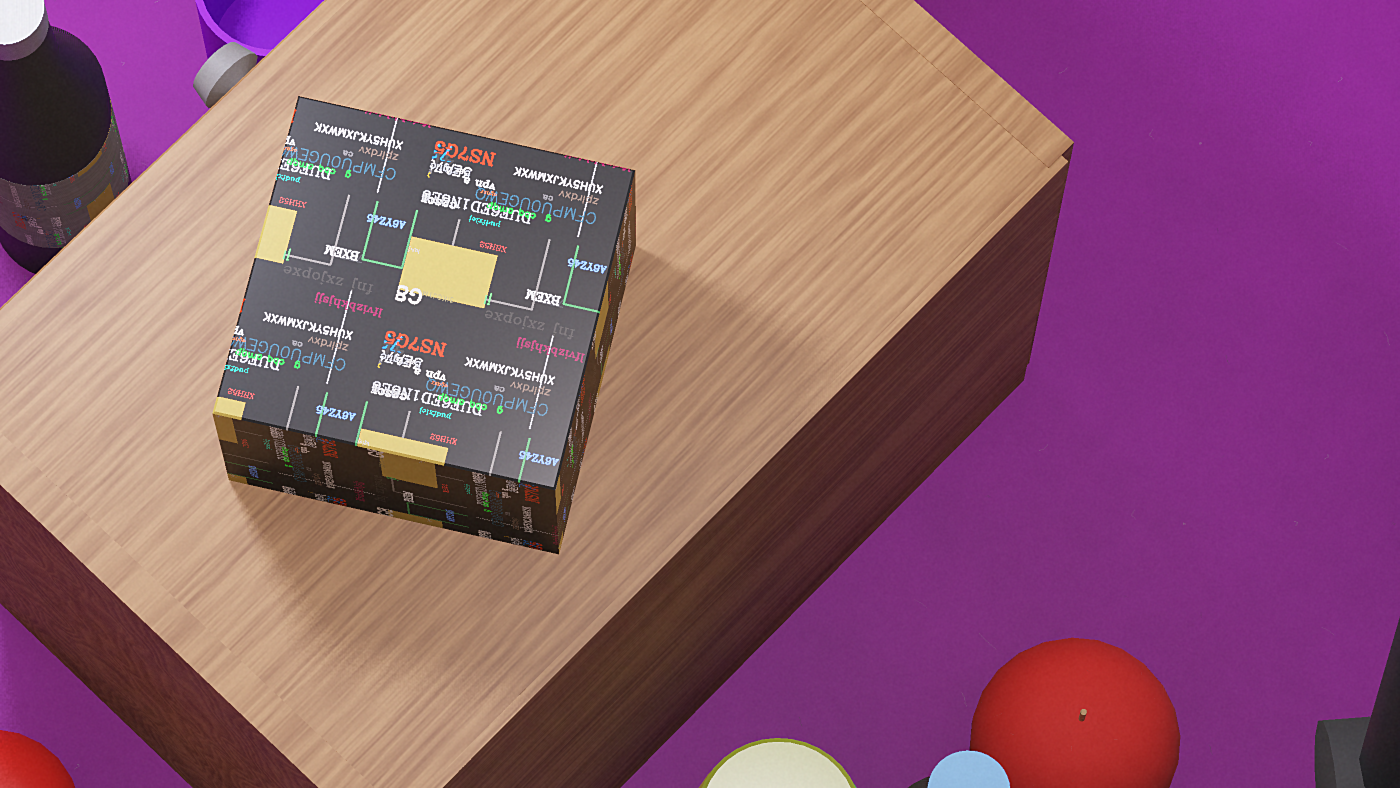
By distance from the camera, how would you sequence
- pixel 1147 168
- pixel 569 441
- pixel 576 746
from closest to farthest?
pixel 569 441 → pixel 576 746 → pixel 1147 168

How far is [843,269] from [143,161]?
41.1 cm

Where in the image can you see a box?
(427, 324)

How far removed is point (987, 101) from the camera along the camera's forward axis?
2101 millimetres

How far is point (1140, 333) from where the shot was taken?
235.3 centimetres

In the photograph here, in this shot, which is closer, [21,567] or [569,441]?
[569,441]

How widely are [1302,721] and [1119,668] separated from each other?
0.106 meters

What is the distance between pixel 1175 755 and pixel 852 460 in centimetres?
18.6

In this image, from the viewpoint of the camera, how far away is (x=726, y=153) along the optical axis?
2.095 m

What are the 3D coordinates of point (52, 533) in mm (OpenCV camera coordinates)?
(-234, 50, 2048)

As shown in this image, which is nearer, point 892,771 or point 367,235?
point 367,235

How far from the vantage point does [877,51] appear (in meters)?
2.108

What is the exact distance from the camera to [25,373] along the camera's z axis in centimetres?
206.7

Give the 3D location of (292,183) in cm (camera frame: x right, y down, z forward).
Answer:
(-14.4, -7.4, 200.3)

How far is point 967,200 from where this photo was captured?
2.090 meters

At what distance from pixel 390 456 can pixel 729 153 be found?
20.1 cm

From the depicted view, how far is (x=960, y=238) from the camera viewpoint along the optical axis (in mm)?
2085

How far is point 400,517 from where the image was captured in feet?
6.721
